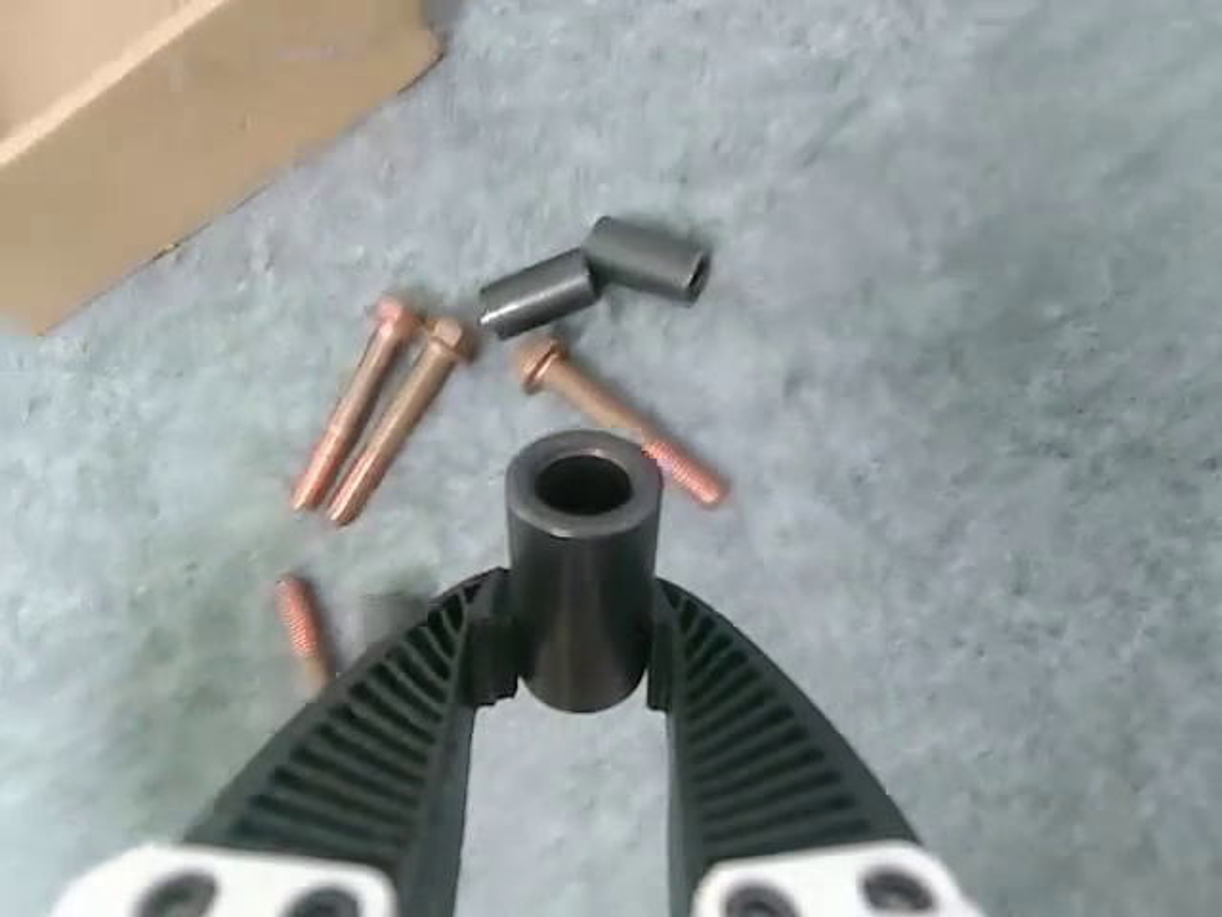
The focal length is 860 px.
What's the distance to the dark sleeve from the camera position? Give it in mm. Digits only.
106
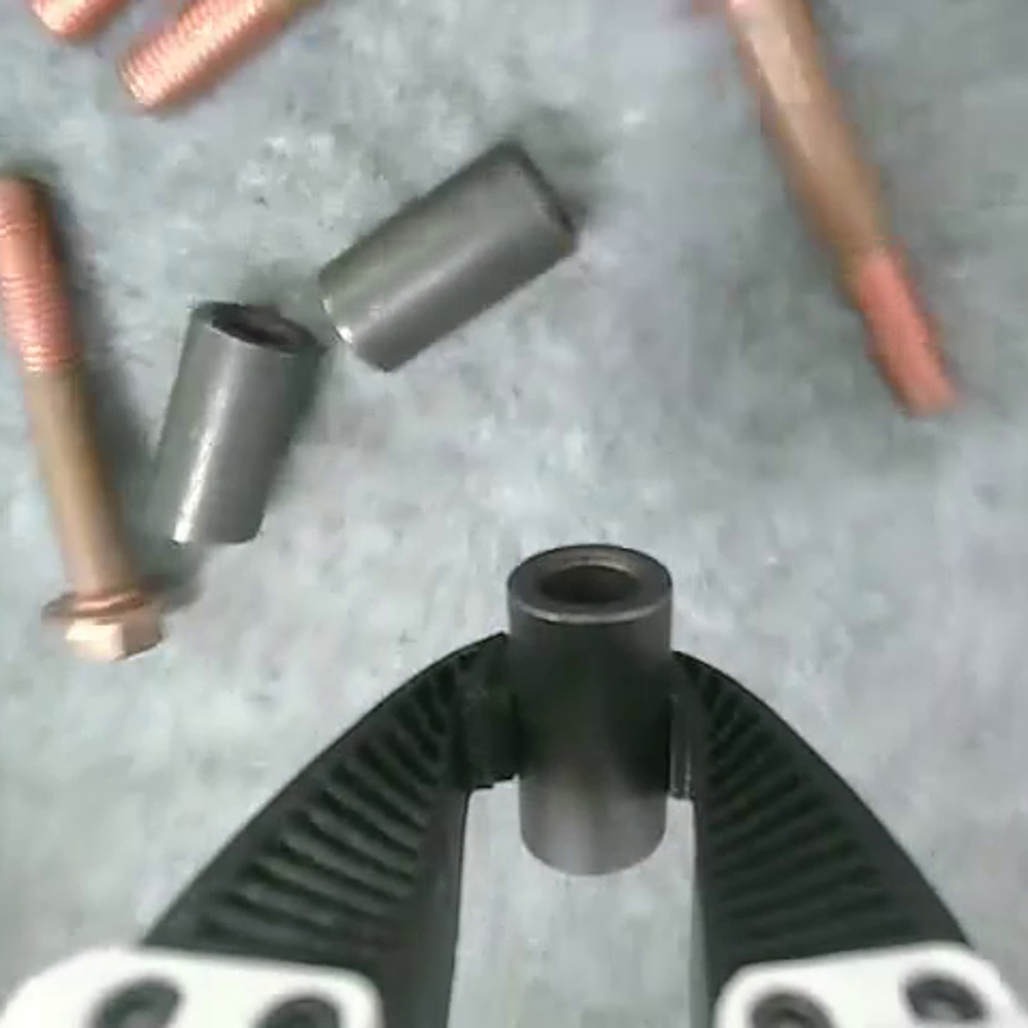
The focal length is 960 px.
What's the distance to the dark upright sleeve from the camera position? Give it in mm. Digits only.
111
